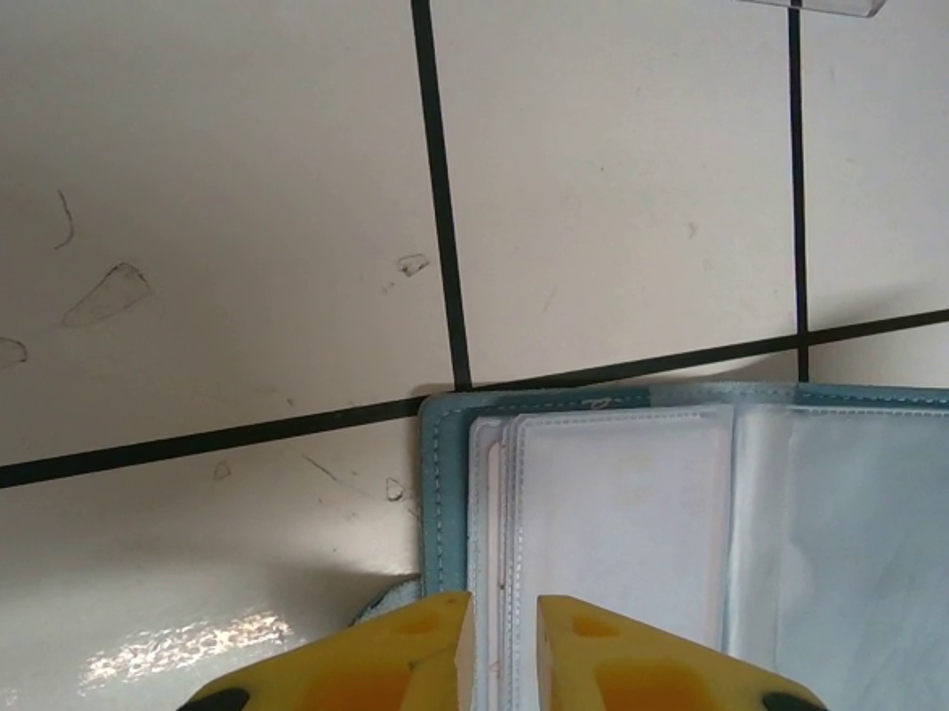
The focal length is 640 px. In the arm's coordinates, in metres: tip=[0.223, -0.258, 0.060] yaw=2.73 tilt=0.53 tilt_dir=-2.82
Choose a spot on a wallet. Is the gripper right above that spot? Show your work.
Wallet: at (814, 532)
Where the gripper would land: (412, 525)
Gap right in the picture ≈ 0.104 m
Gap up in the picture ≈ -0.011 m
Picture right, in the arm's axes = (cos(yaw), sin(yaw)) = (cos(2.73), sin(2.73)) = (-0.916, 0.400)
Picture up, in the arm's axes = (-sin(yaw), cos(yaw)) = (-0.400, -0.916)
Move = gap right × picture right + gap up × picture up = 0.104 × (-0.916, 0.400) + (-0.011) × (-0.400, -0.916) = (-0.091, 0.052) m
New position = tip + move = (0.223, -0.258) + (-0.091, 0.052) = (0.132, -0.206) m
Length of the move = √((-0.091)² + 0.052²) = 0.105 m
Lined up (within 0.02 m)? 0.105 ≥ 0.02, so no
